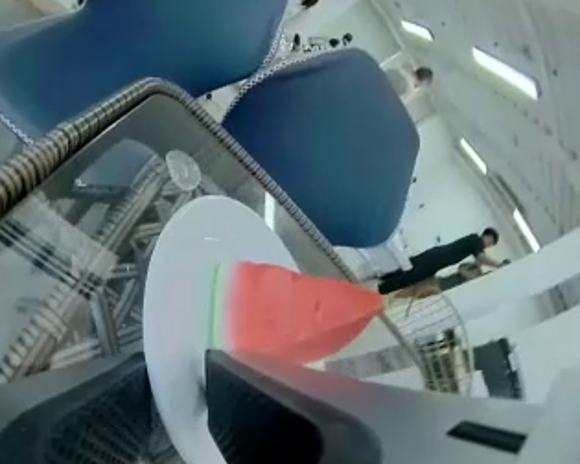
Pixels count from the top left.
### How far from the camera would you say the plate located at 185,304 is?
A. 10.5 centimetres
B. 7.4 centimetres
A.

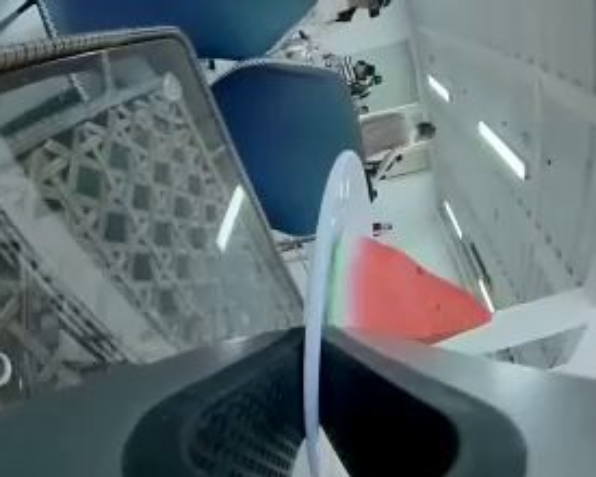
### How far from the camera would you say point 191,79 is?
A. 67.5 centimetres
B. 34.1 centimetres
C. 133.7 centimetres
B.

